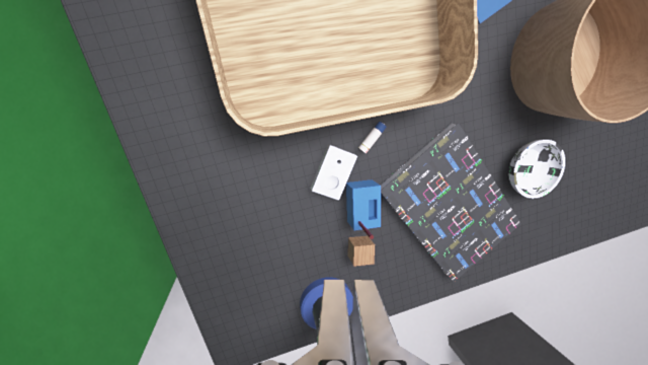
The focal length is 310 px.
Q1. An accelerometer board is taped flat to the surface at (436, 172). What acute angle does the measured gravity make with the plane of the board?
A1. 90°

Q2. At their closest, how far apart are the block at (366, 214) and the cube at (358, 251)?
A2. 2.8 cm

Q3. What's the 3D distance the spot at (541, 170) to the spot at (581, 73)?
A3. 17.0 cm

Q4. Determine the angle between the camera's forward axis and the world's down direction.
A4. 19°

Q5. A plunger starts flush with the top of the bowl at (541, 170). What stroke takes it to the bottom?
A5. 2.6 cm

